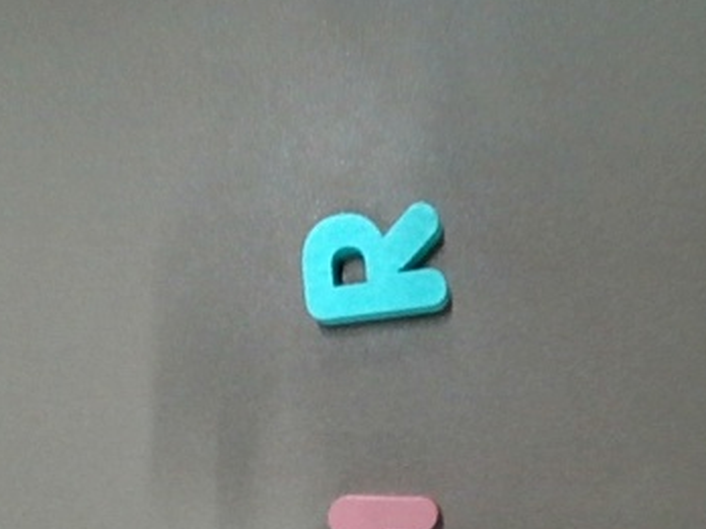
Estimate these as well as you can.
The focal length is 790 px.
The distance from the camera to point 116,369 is 0.201 m.
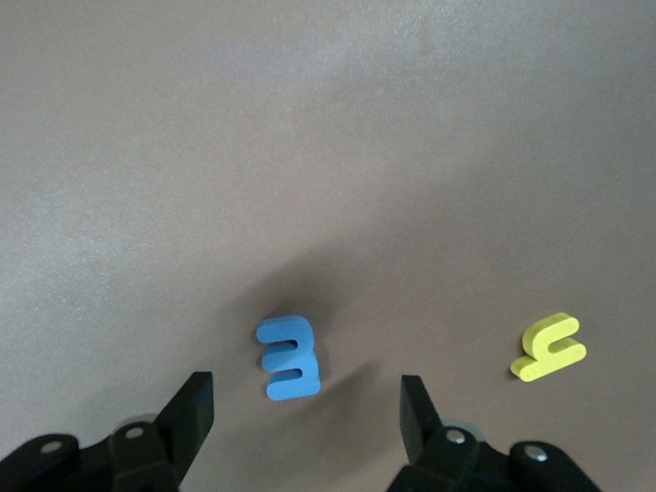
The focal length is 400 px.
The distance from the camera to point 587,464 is 0.206 m.
